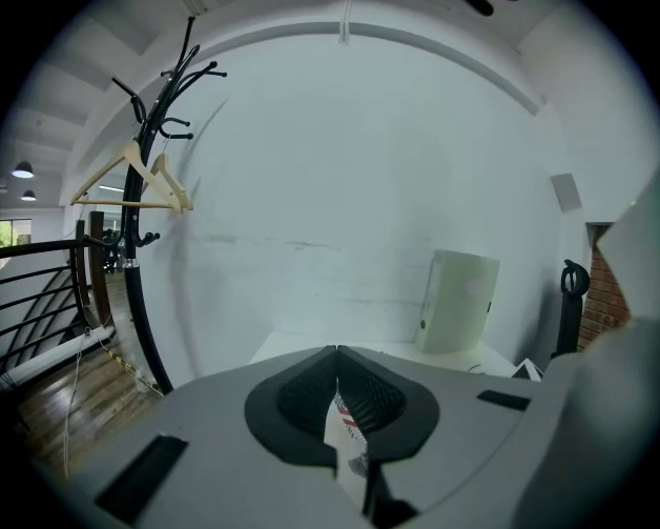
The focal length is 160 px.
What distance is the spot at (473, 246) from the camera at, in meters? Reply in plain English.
Approximately 0.430 metres.

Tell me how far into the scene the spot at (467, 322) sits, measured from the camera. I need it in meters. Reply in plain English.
Somewhere near 0.392 metres.

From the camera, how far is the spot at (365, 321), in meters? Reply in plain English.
The camera is 0.469 metres from the spot at (365, 321).

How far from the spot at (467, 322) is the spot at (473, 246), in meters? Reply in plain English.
About 0.256 metres, straight-line.

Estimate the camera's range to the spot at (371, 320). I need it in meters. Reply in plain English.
Its depth is about 0.468 metres.

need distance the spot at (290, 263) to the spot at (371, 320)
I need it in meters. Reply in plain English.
Roughly 0.302 metres in a straight line.

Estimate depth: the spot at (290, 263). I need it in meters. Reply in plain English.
0.460 metres.

